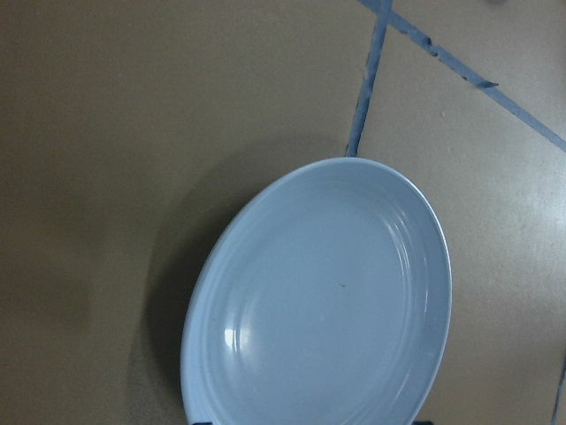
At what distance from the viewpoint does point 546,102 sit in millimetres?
401

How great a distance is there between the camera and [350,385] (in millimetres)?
277

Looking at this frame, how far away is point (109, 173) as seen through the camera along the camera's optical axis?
18.5 cm

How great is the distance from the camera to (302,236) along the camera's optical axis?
24.3 cm

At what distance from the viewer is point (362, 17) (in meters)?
0.260

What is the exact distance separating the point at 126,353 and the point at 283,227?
103 millimetres

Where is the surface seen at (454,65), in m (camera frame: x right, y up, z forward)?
(0.131, 0.114, 0.315)

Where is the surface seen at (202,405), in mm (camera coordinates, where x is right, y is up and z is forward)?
(-40, -94, 203)

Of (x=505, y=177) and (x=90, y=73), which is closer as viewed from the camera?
(x=90, y=73)

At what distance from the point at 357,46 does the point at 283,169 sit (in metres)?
0.096

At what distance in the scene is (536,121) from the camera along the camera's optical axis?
0.393 metres

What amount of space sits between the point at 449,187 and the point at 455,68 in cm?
9.1

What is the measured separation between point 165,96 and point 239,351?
0.456 ft

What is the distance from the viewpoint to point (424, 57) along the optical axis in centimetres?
29.5

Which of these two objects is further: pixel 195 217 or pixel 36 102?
pixel 195 217

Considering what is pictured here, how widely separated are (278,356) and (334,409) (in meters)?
0.064

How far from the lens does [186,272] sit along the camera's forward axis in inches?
8.24

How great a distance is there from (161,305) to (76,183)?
0.230 ft

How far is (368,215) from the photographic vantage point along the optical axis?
26.9 centimetres

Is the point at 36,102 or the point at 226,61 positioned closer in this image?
the point at 36,102

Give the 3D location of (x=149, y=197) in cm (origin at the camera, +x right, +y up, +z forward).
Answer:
(-6.4, 0.8, 19.6)

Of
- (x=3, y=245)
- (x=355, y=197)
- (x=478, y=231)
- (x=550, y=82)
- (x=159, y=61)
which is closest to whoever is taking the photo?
(x=3, y=245)

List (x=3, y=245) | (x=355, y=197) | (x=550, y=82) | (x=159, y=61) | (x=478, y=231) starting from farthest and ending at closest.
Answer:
(x=550, y=82) → (x=478, y=231) → (x=355, y=197) → (x=159, y=61) → (x=3, y=245)
